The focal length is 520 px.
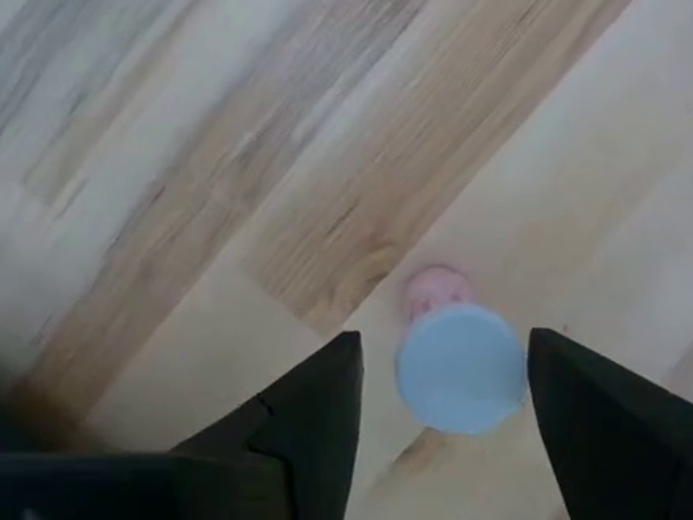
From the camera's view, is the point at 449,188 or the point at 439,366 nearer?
the point at 439,366

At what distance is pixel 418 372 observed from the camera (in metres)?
0.105

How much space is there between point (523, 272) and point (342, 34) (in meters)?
0.091

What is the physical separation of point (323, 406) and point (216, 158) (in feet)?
0.359

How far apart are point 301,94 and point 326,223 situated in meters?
0.039

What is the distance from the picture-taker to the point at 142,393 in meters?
0.181

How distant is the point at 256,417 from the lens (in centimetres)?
6.9

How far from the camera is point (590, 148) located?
0.494ft

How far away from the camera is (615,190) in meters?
0.152

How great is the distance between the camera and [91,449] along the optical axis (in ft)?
0.612

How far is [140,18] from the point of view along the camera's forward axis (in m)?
0.157

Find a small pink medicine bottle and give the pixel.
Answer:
[460, 368]

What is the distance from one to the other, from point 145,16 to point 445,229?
109 mm

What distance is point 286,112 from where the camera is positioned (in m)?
0.158

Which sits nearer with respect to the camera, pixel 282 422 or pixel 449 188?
pixel 282 422

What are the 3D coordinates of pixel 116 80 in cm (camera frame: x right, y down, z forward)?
(-6.8, -5.4, 16.2)

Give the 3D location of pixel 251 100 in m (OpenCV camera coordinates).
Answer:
(-0.028, -0.048, 0.159)

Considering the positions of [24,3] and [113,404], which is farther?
[113,404]
